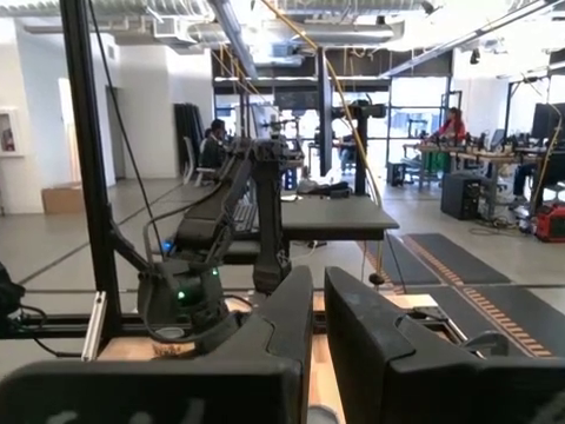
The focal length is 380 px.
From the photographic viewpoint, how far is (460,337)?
80.5 centimetres

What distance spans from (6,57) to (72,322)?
5.363 metres

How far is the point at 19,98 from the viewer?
4.861 metres

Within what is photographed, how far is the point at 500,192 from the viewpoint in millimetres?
4736

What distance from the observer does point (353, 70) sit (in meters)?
5.667

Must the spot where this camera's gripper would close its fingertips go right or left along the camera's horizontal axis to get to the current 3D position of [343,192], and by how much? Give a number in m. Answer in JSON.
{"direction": "right", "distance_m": 0.244}

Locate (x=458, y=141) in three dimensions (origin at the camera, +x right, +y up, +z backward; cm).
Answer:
(240.3, 95.6, -522.4)

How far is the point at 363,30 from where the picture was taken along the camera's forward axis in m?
5.313

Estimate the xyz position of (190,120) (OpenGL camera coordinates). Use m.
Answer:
(-1.317, 1.299, -5.505)

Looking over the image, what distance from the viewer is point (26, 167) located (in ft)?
16.536

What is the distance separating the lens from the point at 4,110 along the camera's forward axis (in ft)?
15.988

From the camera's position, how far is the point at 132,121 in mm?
5781

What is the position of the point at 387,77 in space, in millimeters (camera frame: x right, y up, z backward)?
(1533, 1960, -5589)

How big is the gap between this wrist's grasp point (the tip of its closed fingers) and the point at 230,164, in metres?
0.543

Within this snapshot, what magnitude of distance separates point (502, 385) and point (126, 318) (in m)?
0.922

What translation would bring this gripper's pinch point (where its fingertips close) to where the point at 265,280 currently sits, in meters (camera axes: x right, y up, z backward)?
(-0.047, -0.124, -0.690)

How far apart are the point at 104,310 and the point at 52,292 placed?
8.364 feet

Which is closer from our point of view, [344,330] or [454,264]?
[344,330]

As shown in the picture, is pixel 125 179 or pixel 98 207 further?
pixel 125 179

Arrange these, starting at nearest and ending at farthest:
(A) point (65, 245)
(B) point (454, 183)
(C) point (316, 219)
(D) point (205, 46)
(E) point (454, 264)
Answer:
(C) point (316, 219)
(E) point (454, 264)
(A) point (65, 245)
(B) point (454, 183)
(D) point (205, 46)

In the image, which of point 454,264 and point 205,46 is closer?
point 454,264

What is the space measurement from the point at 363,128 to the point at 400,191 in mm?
4906

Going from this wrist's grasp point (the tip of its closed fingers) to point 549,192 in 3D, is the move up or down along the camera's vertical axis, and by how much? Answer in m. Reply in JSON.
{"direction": "up", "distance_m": 0.233}

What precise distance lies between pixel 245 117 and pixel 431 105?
9.011 ft

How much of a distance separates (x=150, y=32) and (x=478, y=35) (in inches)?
170.94

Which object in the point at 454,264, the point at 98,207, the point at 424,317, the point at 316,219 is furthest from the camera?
the point at 454,264

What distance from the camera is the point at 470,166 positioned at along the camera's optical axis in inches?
201.67
